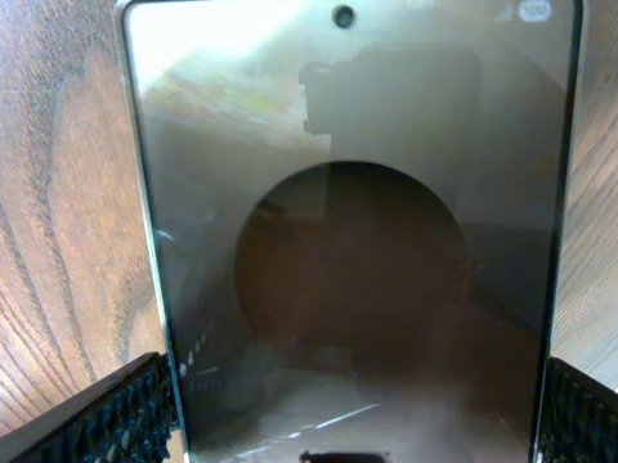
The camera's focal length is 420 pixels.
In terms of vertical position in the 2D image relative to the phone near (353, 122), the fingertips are further down.
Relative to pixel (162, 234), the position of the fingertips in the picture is lower.
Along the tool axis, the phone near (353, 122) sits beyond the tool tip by 0.3 inches.
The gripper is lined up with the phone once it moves 0.0 inches to the left and 2.2 inches up.
